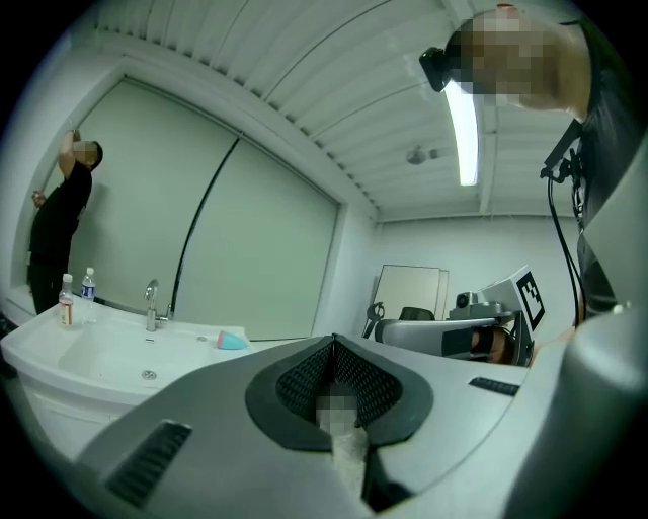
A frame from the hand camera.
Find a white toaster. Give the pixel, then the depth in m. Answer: I can't find the white toaster in this picture.
